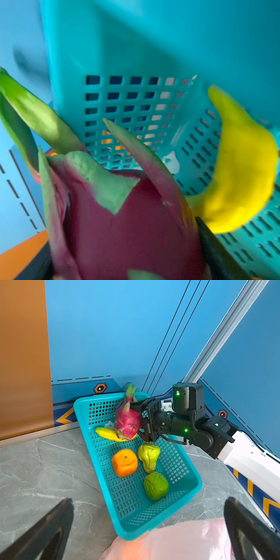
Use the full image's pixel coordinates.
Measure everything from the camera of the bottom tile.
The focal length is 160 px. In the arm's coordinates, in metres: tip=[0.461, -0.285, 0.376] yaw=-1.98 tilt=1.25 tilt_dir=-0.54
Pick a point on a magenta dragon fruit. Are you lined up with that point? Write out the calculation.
Magenta dragon fruit: at (127, 422)
Spot straight below the gripper: (83, 559)
Gap right in the picture ≈ 0.034 m
Gap up in the picture ≈ 0.281 m
Picture right, in the arm's axes = (cos(yaw), sin(yaw)) = (cos(-1.98), sin(-1.98)) = (-0.398, -0.917)
Picture up, in the arm's axes = (-sin(yaw), cos(yaw)) = (0.917, -0.398)
Move = gap right * picture right + gap up * picture up = 0.034 * (-0.398, -0.917) + 0.281 * (0.917, -0.398) = (0.244, -0.143) m
New position = tip + move = (0.461, -0.285) + (0.244, -0.143) = (0.705, -0.428) m
Length of the move = sqrt(0.244^2 + (-0.143)^2) = 0.283 m
Lined up (within 0.02 m)? 0.283 >= 0.02, so no
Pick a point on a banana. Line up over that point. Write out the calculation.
Banana: at (108, 434)
Spot straight below the gripper: (83, 559)
Gap right in the picture ≈ -0.006 m (as if seen from straight overhead; perspective puts the point's pixel right of the landing spot)
Gap up in the picture ≈ 0.283 m
Picture right, in the arm's axes = (cos(yaw), sin(yaw)) = (cos(-1.98), sin(-1.98)) = (-0.398, -0.917)
Picture up, in the arm's axes = (-sin(yaw), cos(yaw)) = (0.917, -0.398)
Move = gap right * picture right + gap up * picture up = -0.006 * (-0.398, -0.917) + 0.283 * (0.917, -0.398) = (0.262, -0.107) m
New position = tip + move = (0.461, -0.285) + (0.262, -0.107) = (0.723, -0.392) m
Length of the move = sqrt(0.262^2 + (-0.107)^2) = 0.283 m
Lined up before the move (within 0.02 m)? 0.283 >= 0.02, so no
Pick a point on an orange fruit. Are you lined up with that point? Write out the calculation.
Orange fruit: at (125, 462)
Spot straight below the gripper: (83, 559)
Gap right in the picture ≈ 0.053 m
Gap up in the picture ≈ 0.192 m
Picture right, in the arm's axes = (cos(yaw), sin(yaw)) = (cos(-1.98), sin(-1.98)) = (-0.398, -0.917)
Picture up, in the arm's axes = (-sin(yaw), cos(yaw)) = (0.917, -0.398)
Move = gap right * picture right + gap up * picture up = 0.053 * (-0.398, -0.917) + 0.192 * (0.917, -0.398) = (0.155, -0.125) m
New position = tip + move = (0.461, -0.285) + (0.155, -0.125) = (0.616, -0.410) m
Length of the move = sqrt(0.155^2 + (-0.125)^2) = 0.199 m
Lined up (within 0.02 m)? 0.199 >= 0.02, so no
